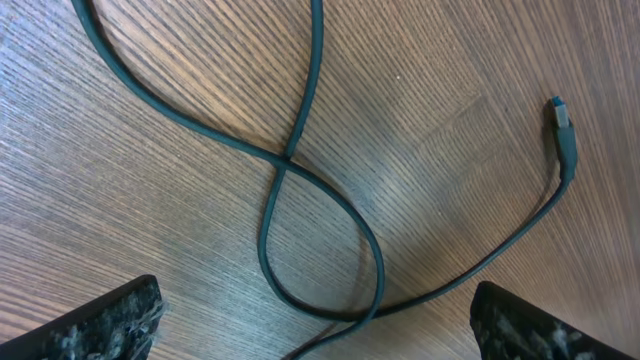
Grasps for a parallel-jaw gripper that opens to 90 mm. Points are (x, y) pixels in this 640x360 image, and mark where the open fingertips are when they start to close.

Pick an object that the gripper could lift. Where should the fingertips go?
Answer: [[543, 161], [583, 139]]

